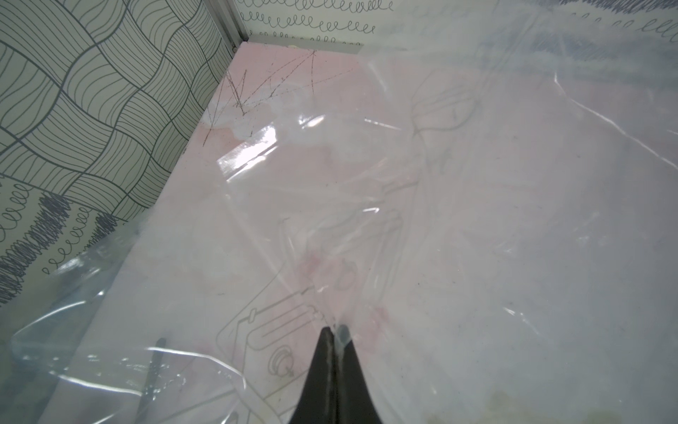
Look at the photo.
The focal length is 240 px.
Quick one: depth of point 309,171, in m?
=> That's 0.293 metres.
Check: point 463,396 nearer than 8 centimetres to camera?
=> nope
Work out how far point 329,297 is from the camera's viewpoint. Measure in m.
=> Close to 0.241 metres.
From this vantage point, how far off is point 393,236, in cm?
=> Roughly 25.4 centimetres.
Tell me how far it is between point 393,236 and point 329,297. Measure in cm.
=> 8.9 centimetres
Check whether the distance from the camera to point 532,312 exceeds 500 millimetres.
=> nope
